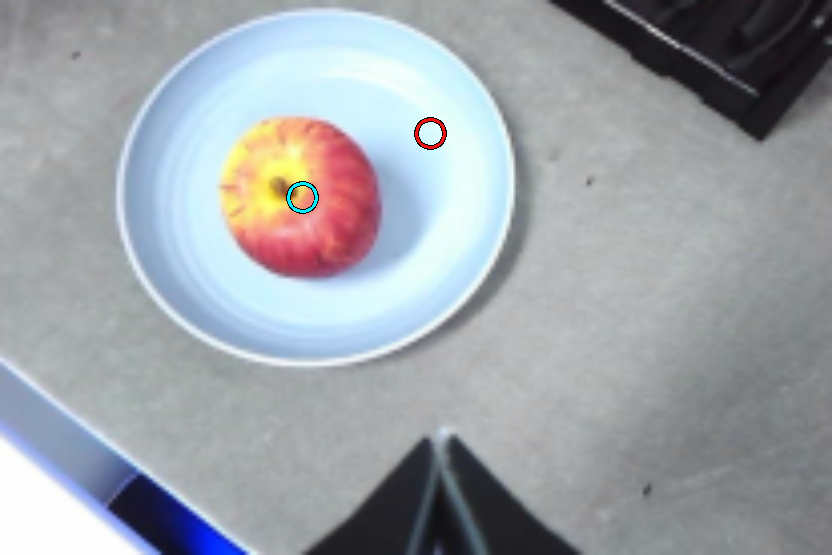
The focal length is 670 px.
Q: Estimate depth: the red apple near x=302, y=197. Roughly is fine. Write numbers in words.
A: twenty-nine centimetres
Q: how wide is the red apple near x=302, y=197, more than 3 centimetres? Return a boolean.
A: true
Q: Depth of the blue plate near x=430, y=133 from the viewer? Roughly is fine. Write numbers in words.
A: thirty-eight centimetres
